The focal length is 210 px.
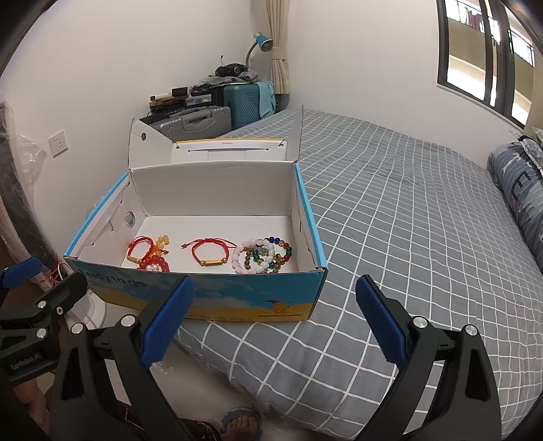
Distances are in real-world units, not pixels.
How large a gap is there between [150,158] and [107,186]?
65.0 centimetres

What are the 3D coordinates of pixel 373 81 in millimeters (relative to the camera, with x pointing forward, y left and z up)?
(943, -568, 841)

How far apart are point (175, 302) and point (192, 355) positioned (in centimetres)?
26.7

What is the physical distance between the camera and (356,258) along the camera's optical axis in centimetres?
34.6

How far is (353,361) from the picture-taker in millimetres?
205

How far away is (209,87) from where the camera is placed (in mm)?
929

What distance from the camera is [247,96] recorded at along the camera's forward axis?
1.016 m

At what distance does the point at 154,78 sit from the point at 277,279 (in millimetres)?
1146

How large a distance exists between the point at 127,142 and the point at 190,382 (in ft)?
3.646

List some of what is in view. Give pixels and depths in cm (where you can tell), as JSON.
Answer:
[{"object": "folded quilt", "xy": [523, 197]}, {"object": "grey checked bed", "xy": [407, 221], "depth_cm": 44.8}, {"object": "red cord bracelet", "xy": [139, 249]}, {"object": "gold tube", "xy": [214, 262], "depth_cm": 32.1}]

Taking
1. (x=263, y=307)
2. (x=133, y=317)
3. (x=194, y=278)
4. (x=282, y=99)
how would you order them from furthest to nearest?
(x=282, y=99), (x=263, y=307), (x=194, y=278), (x=133, y=317)

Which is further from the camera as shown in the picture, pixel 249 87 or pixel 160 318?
pixel 249 87

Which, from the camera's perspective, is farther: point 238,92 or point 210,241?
point 238,92

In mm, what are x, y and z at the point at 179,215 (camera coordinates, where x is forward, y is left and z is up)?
(415, 213, 14)

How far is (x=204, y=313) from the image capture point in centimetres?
23.7

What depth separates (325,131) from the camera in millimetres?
993

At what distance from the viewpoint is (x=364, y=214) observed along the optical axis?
45.8cm

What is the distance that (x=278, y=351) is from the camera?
0.724 ft
